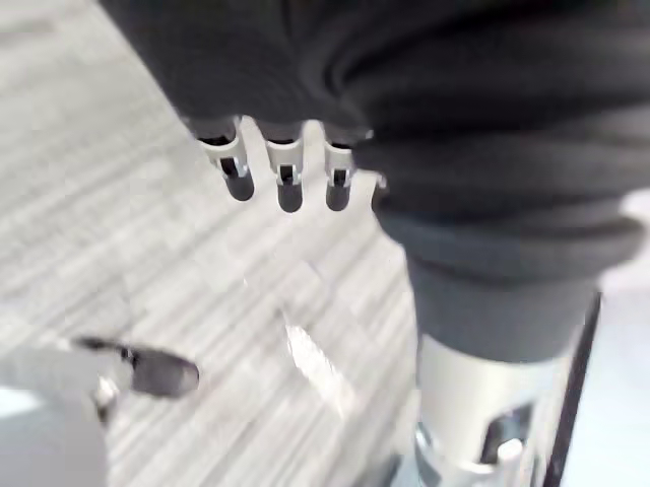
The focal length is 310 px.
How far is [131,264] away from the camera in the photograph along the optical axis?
49.5 cm

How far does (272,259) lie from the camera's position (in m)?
0.61

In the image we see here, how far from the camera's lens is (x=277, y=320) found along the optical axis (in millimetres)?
592

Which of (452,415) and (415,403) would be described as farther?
(415,403)

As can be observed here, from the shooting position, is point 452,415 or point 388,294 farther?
point 388,294

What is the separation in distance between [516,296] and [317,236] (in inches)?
24.16

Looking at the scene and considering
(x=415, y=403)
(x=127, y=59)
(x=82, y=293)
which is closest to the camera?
(x=82, y=293)

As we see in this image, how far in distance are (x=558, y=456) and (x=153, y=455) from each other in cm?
113.7

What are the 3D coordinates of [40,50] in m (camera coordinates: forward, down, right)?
(0.491, -0.334, -0.483)

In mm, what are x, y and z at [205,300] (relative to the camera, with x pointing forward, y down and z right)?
(537, 84, -225)

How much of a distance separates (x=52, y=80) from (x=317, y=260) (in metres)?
0.55

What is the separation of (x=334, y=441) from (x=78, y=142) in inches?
27.21

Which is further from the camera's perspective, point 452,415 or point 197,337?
point 197,337

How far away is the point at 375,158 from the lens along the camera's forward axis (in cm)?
6.4

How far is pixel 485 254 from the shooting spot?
0.06 m

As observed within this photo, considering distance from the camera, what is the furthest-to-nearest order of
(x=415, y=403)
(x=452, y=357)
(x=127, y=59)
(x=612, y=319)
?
1. (x=612, y=319)
2. (x=415, y=403)
3. (x=127, y=59)
4. (x=452, y=357)

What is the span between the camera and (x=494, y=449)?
110 mm

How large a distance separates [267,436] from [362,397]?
0.675 ft

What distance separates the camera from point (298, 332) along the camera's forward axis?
606mm

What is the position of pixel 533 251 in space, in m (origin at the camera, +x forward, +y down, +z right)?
(0.061, 0.000, 0.040)

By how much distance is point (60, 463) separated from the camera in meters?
0.17

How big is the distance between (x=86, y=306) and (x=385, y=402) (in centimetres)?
57.9

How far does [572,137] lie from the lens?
5.0cm
